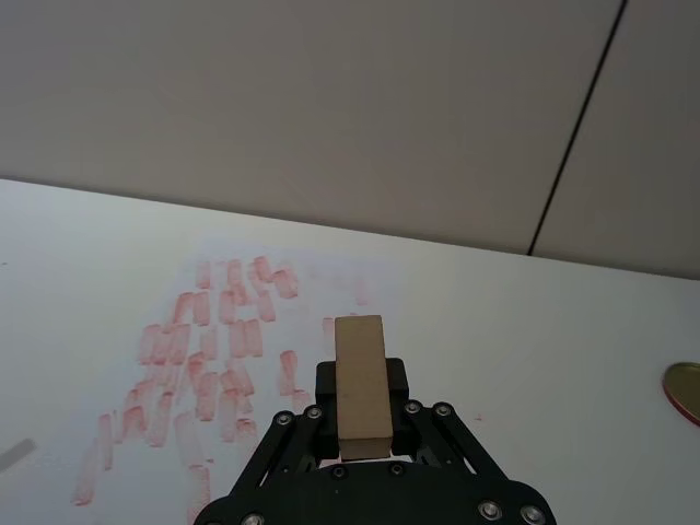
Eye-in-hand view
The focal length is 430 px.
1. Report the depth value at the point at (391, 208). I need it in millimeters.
450 millimeters.
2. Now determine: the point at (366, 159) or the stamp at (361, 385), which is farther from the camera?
The point at (366, 159).
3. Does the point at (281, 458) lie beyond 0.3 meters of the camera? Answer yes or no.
No.
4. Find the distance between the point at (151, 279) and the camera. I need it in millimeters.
395 millimeters.
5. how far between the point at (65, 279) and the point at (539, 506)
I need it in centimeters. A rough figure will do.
42 centimeters.
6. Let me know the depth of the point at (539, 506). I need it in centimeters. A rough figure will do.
10 centimeters.
